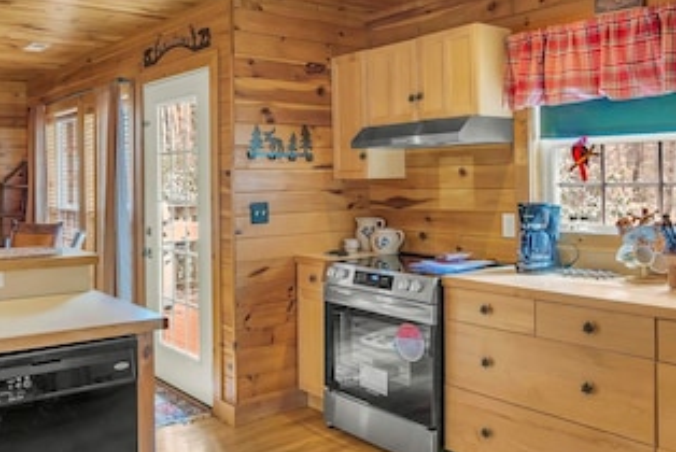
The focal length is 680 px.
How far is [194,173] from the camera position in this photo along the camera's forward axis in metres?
4.11

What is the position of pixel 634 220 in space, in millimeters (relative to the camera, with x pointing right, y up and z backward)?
(1289, 36, -3209)

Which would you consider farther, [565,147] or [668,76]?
[565,147]

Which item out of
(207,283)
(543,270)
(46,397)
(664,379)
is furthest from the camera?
(207,283)

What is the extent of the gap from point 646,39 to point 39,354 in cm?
273

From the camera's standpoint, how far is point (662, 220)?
3.02 m

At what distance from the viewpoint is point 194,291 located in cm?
426

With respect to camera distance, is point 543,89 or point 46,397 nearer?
point 46,397

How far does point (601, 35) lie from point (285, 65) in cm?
167

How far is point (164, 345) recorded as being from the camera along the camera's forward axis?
4548mm

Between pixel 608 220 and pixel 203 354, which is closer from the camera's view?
pixel 608 220

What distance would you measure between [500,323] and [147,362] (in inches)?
60.8

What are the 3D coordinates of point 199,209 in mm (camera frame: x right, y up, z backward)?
(-864, 103, -4082)

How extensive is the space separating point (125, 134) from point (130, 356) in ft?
9.11

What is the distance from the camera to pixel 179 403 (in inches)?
163

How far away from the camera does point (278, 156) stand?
391 centimetres

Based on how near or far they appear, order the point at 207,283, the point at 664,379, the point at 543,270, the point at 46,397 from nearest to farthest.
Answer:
the point at 46,397 → the point at 664,379 → the point at 543,270 → the point at 207,283

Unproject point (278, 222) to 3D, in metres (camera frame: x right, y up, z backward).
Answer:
(-0.36, 0.03, -3.94)

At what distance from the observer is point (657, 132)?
3.21 meters

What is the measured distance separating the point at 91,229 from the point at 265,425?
2571 millimetres

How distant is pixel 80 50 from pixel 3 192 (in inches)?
86.2

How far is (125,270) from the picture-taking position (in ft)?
15.3

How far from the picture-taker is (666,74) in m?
2.98
